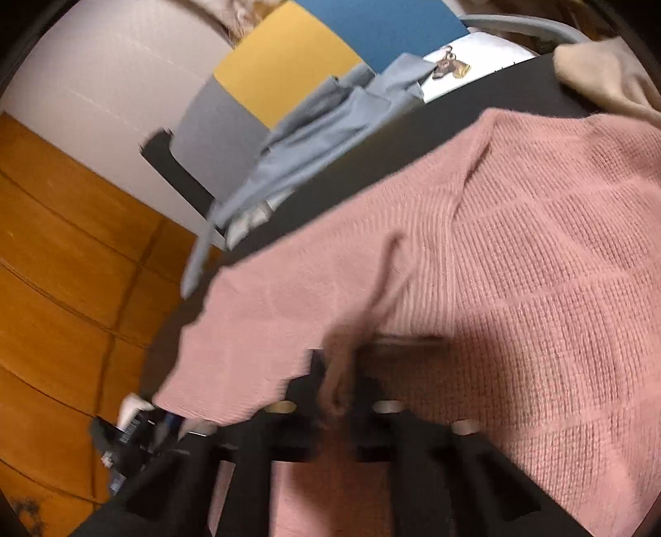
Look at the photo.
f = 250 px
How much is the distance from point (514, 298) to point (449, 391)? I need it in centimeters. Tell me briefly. approx 5 centimeters
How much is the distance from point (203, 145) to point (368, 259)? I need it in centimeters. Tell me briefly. approx 92 centimeters
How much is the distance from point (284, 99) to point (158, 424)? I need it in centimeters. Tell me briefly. approx 85 centimeters
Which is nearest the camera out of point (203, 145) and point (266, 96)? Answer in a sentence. That's point (266, 96).
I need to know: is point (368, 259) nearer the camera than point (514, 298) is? no
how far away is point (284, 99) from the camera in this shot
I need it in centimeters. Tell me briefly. About 61 centimeters.
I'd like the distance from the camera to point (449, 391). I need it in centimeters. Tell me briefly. Roughly 9 centimeters.
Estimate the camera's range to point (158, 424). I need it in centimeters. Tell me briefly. About 25 centimeters.
